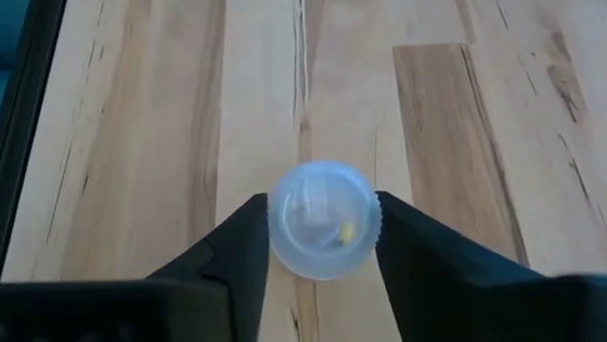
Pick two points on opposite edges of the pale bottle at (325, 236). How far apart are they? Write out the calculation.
Real span ≈ 3.2 cm
Endpoints: (325, 161), (325, 279)
Span in pixels = 279 - 161 = 118 px
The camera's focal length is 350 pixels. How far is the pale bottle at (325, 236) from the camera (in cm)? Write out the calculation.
Depth = focal length × real span / span in pixels = 350 × 3.2 / 118 = 9.5 cm
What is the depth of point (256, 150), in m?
0.167
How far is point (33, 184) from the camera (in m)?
0.167
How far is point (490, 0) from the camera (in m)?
0.187
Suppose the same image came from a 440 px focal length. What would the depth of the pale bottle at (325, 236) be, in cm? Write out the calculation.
Depth = focal length × real span / span in pixels = 440 × 3.2 / 118 = 11.9 cm
